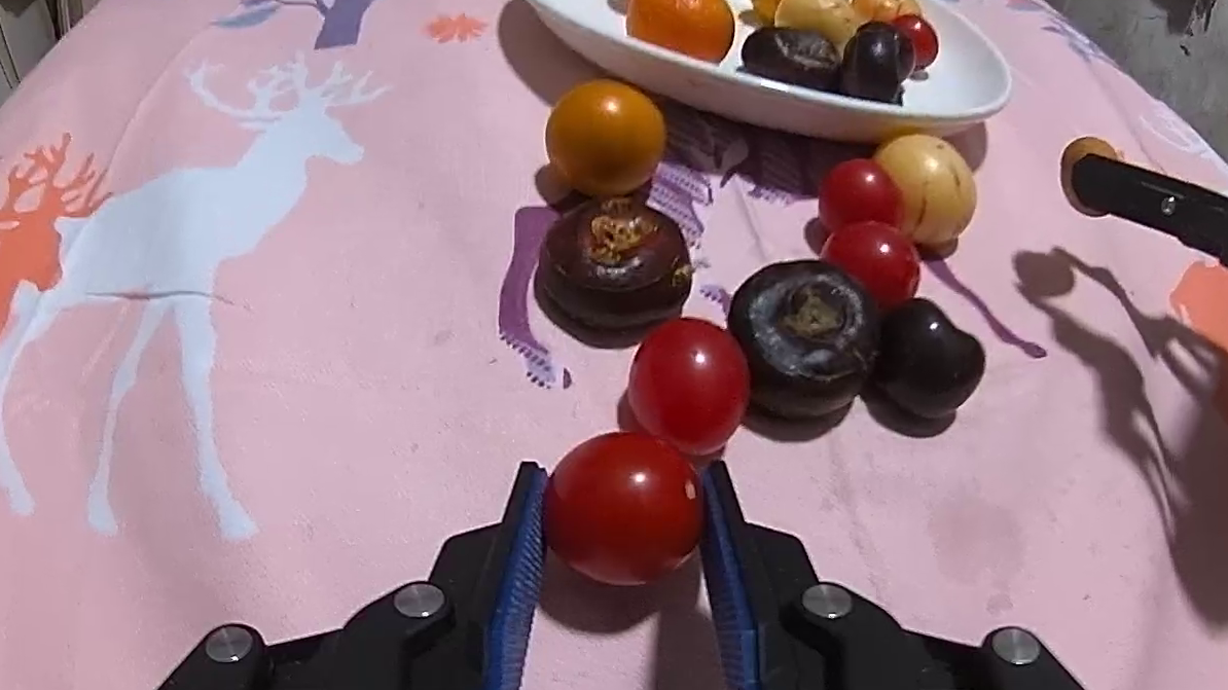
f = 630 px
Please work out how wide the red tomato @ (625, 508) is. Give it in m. about 0.028 m
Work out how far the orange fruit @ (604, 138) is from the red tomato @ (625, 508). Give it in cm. about 12.1 cm
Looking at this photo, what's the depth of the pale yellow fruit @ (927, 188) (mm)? about 196 mm
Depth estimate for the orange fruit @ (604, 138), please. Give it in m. about 0.187 m
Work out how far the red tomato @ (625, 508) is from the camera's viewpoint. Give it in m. about 0.104 m
